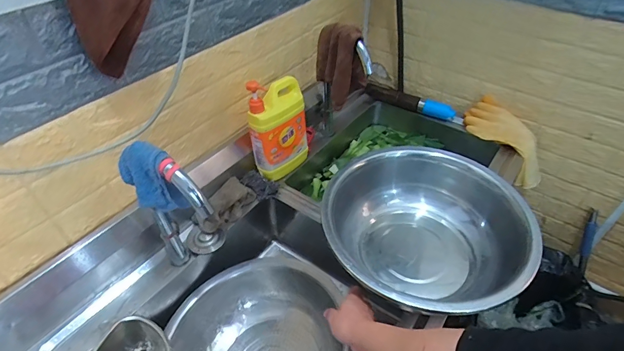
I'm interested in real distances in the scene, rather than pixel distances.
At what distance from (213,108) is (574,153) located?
0.94 m

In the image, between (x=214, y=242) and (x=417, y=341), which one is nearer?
(x=417, y=341)

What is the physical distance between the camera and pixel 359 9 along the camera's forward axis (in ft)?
3.31

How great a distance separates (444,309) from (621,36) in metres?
0.72

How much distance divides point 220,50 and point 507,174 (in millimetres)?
835

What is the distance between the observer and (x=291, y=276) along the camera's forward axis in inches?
31.80

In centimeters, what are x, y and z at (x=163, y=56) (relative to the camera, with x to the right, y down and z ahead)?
(-26.0, -20.8, 65.1)

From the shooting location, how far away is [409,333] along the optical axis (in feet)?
1.58

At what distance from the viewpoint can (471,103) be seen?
1.08 meters

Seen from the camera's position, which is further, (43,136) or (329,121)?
(329,121)

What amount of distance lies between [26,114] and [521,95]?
1086mm

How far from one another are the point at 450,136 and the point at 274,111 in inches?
22.43

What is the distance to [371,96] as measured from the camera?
1.19 metres

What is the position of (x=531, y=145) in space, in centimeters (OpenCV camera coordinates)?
(56.3, -7.7, 95.4)

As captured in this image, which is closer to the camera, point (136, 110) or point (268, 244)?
point (136, 110)

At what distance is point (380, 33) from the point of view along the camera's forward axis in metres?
1.14

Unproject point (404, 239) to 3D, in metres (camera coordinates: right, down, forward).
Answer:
(0.196, 0.136, 0.788)

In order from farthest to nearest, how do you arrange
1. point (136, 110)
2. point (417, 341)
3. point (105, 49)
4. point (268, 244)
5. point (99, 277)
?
point (268, 244)
point (99, 277)
point (136, 110)
point (105, 49)
point (417, 341)

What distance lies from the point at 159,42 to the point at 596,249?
128.5cm

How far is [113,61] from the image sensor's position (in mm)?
560

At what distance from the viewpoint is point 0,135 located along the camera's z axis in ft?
1.65

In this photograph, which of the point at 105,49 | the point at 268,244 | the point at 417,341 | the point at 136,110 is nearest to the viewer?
the point at 417,341

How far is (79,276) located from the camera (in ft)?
2.29
